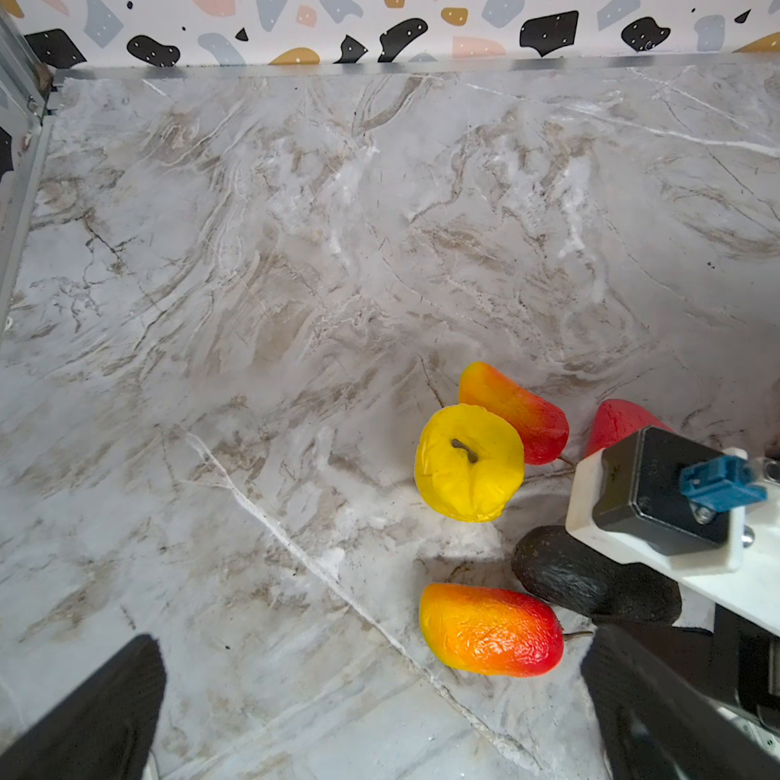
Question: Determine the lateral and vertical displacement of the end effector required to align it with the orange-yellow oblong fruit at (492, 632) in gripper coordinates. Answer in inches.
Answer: 2.6 inches right, 4.8 inches down

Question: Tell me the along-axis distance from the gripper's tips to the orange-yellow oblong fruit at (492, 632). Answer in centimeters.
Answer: 10.1 centimeters

